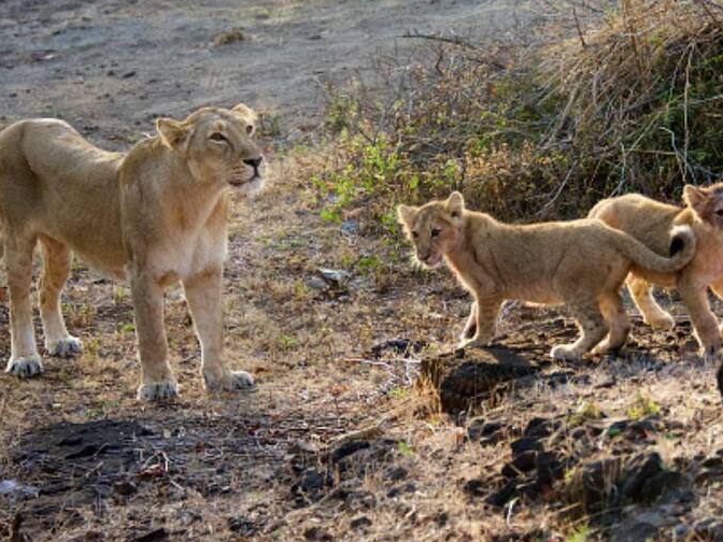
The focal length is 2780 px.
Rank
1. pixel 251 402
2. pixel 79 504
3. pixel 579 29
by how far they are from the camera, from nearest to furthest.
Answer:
pixel 79 504 → pixel 251 402 → pixel 579 29

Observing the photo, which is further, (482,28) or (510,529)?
(482,28)

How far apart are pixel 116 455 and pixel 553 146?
7510 millimetres

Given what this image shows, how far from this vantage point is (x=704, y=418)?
40.3 ft

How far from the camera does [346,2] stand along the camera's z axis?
141 ft

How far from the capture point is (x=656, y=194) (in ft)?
67.5

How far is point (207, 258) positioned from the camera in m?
16.7

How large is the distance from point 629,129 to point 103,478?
26.3 ft

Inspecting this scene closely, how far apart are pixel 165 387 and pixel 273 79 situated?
741 inches

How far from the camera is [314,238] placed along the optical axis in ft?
75.6

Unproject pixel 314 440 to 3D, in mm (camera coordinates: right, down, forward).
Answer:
(-251, 909, 14933)

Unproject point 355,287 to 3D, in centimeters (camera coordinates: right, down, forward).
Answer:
(-4, 13, 2089)

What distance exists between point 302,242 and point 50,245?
14.3 feet

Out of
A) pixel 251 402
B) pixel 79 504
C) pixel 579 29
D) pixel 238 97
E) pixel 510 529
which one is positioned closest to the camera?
pixel 510 529

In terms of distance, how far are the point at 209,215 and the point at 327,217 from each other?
21.7 feet

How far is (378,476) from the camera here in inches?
514

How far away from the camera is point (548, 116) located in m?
22.3

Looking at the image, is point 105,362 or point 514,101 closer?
point 105,362

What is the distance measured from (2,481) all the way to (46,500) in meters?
0.54

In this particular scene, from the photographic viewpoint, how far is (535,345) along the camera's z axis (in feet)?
51.3

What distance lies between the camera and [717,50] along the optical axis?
2155 cm

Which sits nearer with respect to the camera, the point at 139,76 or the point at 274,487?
the point at 274,487

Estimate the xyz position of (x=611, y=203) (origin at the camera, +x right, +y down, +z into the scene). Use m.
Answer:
(1.45, -0.39, 16.10)
